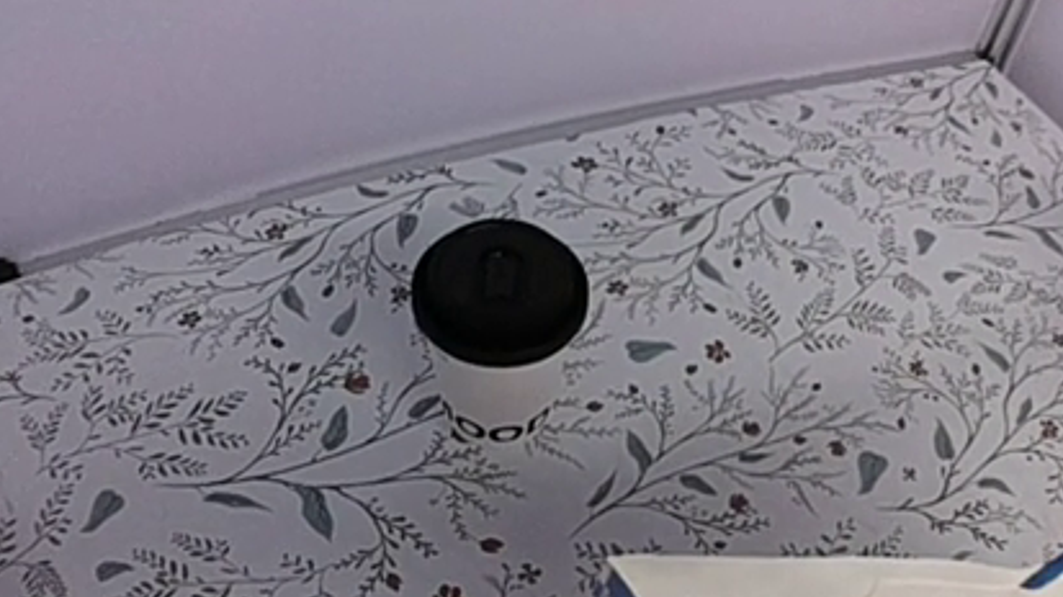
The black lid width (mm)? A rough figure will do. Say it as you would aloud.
eighty-six millimetres

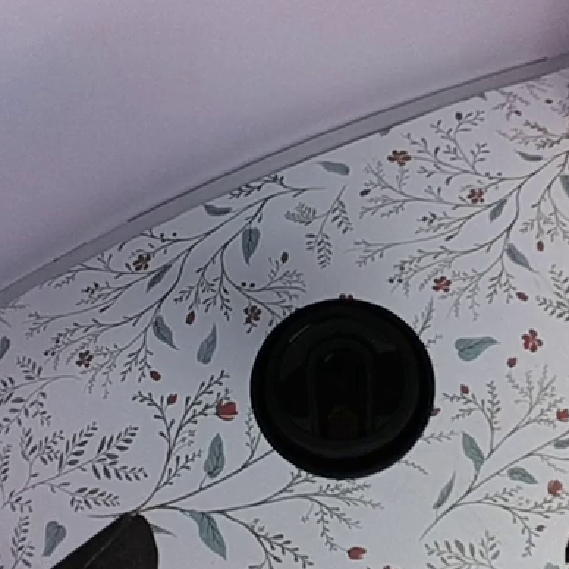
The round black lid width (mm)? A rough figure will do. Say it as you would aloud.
eighty-six millimetres

